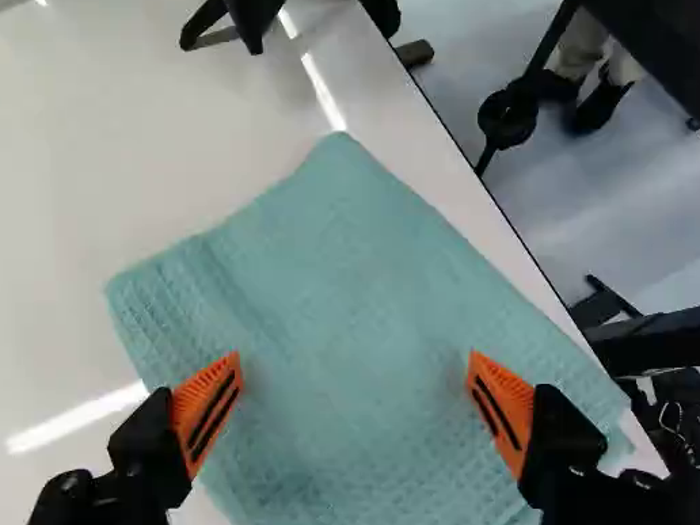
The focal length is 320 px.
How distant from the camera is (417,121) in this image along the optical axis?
0.256 metres

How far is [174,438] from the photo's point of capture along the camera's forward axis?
0.114 metres

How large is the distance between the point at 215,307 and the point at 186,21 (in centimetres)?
25.2

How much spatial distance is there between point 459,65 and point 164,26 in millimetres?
1323

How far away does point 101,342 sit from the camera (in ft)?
0.626

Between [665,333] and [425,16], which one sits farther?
[425,16]

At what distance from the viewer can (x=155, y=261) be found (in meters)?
0.207

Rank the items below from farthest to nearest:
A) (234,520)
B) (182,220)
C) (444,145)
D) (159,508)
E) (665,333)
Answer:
(665,333) → (444,145) → (182,220) → (234,520) → (159,508)

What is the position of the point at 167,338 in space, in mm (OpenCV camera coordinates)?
(-109, 46, 191)

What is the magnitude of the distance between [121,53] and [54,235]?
161 millimetres

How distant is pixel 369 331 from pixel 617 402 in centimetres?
15.1

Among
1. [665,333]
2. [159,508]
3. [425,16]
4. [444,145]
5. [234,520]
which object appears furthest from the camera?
[425,16]

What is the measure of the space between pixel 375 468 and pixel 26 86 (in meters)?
0.380

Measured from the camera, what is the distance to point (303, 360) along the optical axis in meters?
0.187

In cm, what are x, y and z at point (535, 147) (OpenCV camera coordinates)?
(65.5, -40.5, 118.8)

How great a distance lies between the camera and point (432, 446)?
170mm

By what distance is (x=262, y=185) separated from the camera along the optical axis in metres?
0.231

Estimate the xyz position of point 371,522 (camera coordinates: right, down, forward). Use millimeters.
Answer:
(11, 136, 157)

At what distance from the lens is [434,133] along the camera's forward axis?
25.3cm

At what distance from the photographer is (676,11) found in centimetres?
21.0

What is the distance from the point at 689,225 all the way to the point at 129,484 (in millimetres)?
1608

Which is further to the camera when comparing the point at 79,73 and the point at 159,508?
the point at 79,73
